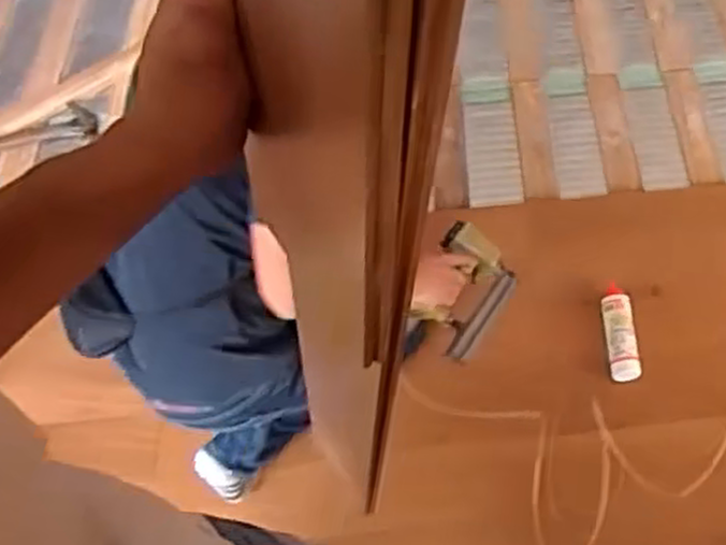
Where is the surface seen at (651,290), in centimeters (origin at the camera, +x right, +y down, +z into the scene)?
(60.5, 4.5, 158.5)

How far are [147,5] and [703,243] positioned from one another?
162.1 cm

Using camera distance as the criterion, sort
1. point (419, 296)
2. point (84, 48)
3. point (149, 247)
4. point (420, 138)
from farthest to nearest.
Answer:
point (84, 48) > point (419, 296) > point (149, 247) > point (420, 138)

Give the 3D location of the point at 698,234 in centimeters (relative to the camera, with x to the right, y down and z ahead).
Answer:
(72.6, -7.3, 160.2)

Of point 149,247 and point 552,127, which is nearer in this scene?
point 149,247

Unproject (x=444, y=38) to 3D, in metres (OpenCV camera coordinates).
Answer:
(0.026, -0.077, 0.252)

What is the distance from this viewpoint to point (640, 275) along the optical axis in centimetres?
160.2

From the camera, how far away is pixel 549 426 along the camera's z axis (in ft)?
4.780

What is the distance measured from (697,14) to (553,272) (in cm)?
83.1

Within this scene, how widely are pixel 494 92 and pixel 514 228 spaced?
37.7 centimetres

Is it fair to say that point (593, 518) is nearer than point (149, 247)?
No

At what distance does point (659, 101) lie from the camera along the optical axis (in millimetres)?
1738

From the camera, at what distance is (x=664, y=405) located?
142.9 cm

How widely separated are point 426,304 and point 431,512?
0.398 m

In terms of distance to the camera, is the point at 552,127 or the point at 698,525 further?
the point at 552,127

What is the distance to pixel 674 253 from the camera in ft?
5.259

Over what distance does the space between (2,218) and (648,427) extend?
1.232 m

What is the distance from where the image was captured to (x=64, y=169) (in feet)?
1.397

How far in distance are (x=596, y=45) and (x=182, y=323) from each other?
1251 millimetres

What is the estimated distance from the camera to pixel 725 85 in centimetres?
170.6

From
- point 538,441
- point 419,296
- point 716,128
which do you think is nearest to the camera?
point 419,296

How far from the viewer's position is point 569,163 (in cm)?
174.1

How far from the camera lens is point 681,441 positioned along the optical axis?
4.547 ft
